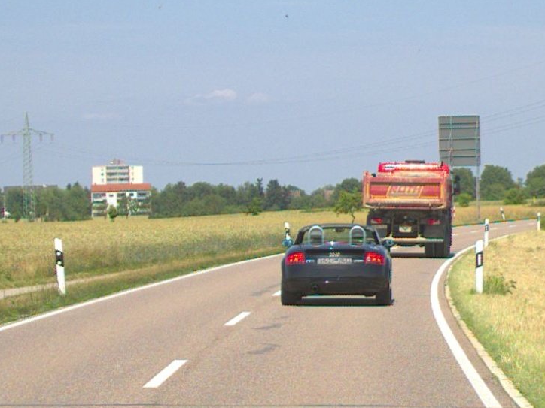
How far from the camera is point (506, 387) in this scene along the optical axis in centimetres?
2241

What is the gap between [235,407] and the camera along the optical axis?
1983cm

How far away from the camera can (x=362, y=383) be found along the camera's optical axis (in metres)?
22.7

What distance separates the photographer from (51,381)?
74.7 feet

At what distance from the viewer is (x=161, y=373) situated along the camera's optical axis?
23.9m

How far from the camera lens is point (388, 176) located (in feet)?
256

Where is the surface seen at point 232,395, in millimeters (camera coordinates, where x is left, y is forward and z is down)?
(331, 21107, 1560)

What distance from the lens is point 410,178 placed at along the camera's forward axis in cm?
7788

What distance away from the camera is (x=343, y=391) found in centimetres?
2164

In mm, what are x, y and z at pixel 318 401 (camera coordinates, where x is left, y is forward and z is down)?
(-360, 20320, 1554)

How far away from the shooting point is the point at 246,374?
2375 cm
